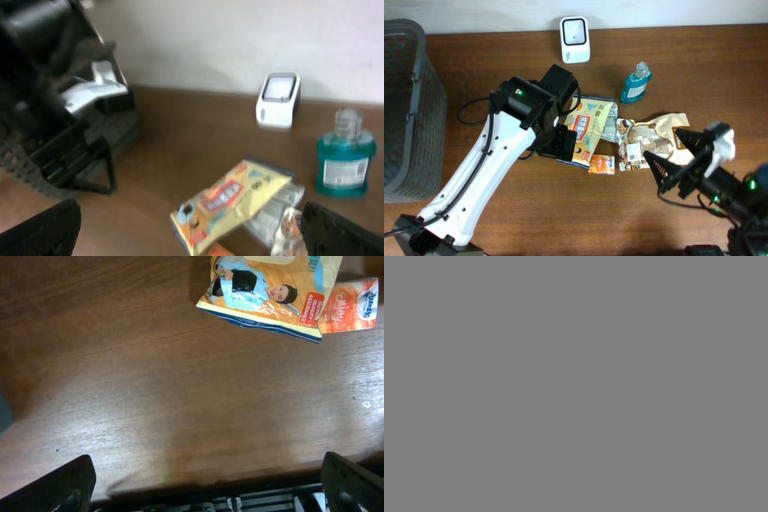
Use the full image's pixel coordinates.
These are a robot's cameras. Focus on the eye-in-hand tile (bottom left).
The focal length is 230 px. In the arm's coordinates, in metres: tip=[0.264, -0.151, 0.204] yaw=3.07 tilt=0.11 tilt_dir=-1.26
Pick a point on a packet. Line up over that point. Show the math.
Packet: at (267, 292)
Where the gripper would land: (215, 351)
Error right in the image ≈ 0.048 m
Error up in the image ≈ 0.072 m
Image right, in the arm's axes = (cos(yaw), sin(yaw)) = (cos(3.07), sin(3.07)) = (-0.997, 0.072)
Image up, in the arm's axes = (-sin(yaw), cos(yaw)) = (-0.072, -0.997)
Move = error right × image right + error up × image up = 0.048 × (-0.997, 0.072) + 0.072 × (-0.072, -0.997) = (-0.053, -0.068) m
New position = tip + move = (0.264, -0.151) + (-0.053, -0.068) = (0.211, -0.219) m
Length of the move = √((-0.053)² + (-0.068)²) = 0.086 m
Already lined up (within 0.02 m)? 0.086 ≥ 0.02, so no
